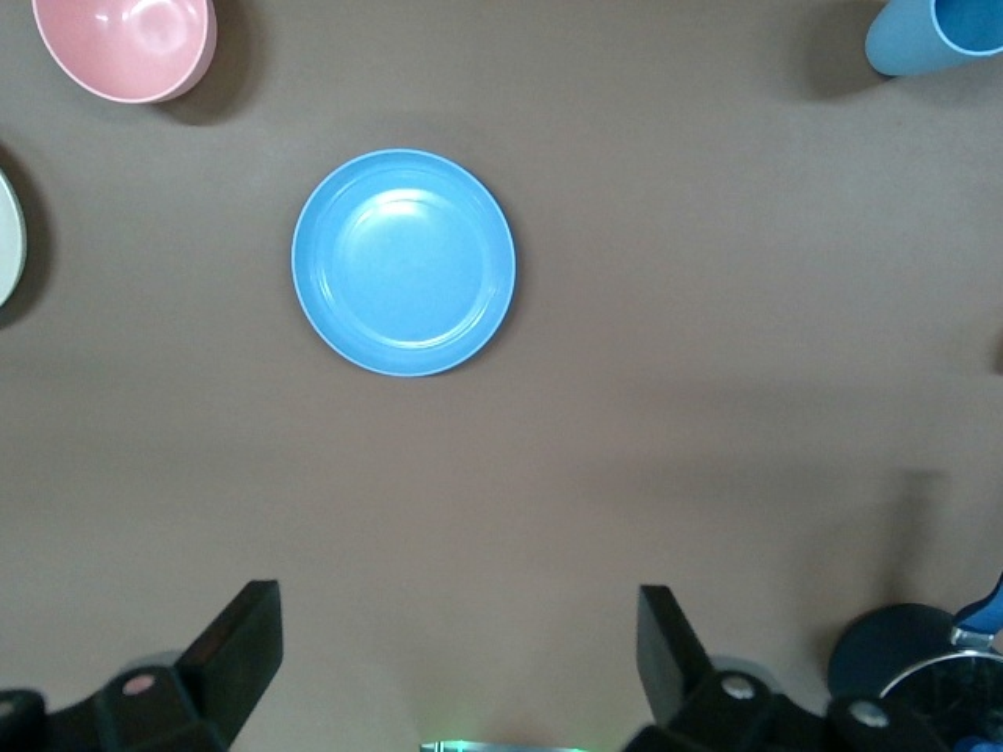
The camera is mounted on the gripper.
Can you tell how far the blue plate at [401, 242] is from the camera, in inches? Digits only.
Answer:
22
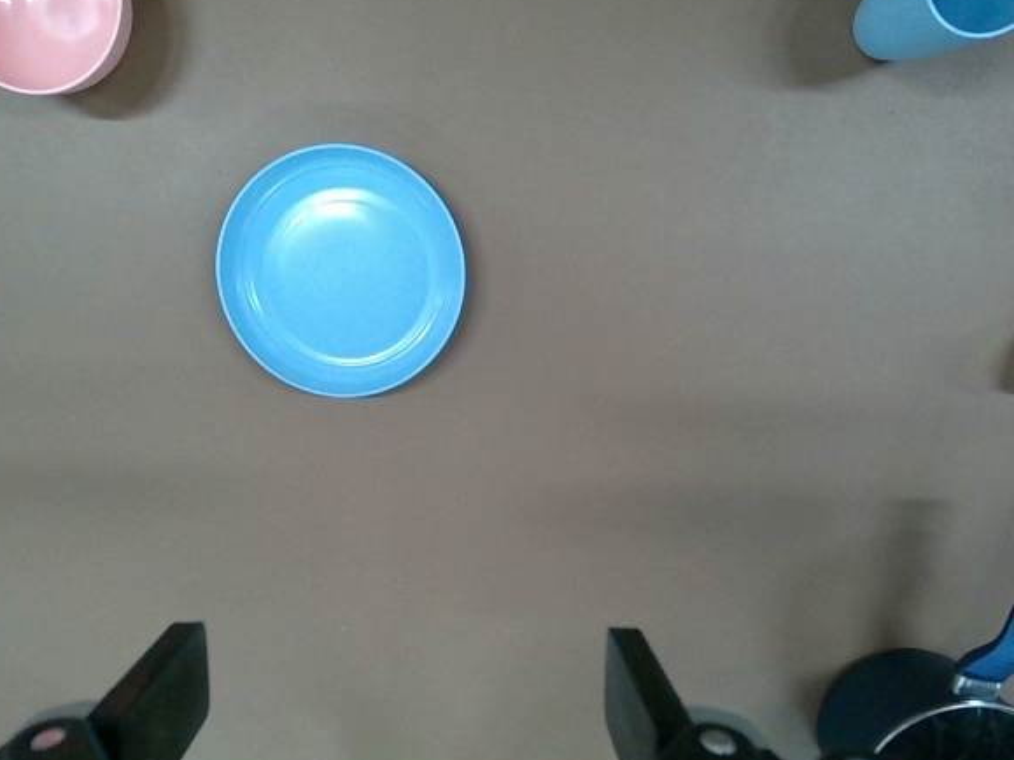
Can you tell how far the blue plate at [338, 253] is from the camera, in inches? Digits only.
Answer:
22
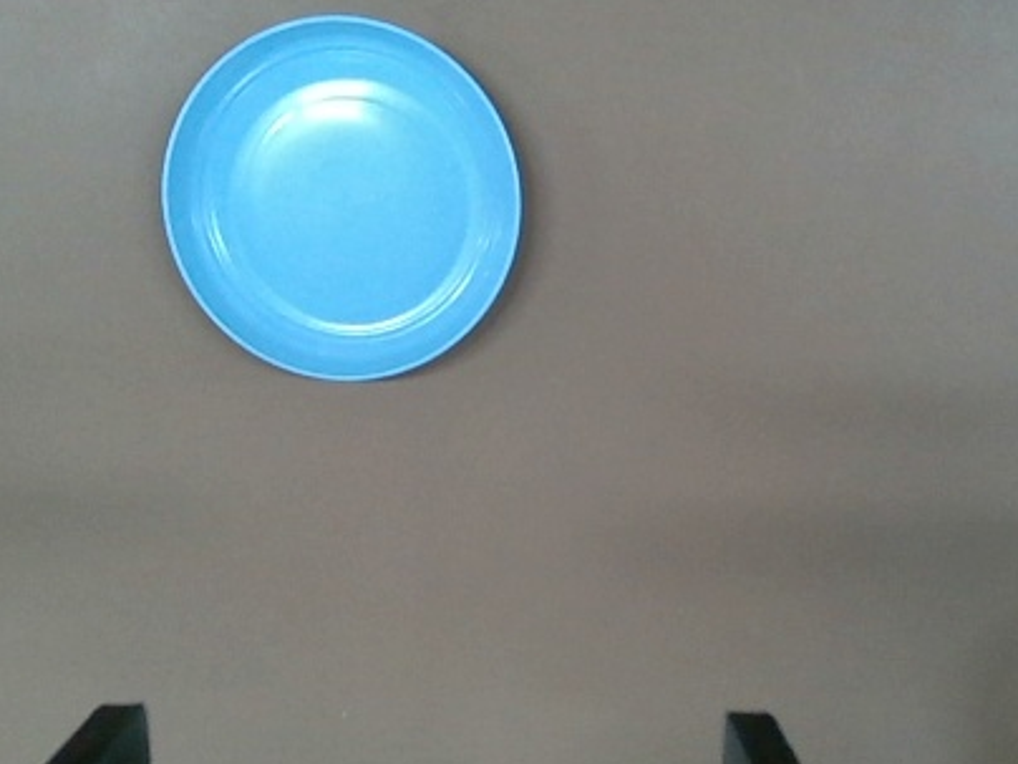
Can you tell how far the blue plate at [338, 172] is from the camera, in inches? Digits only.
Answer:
22
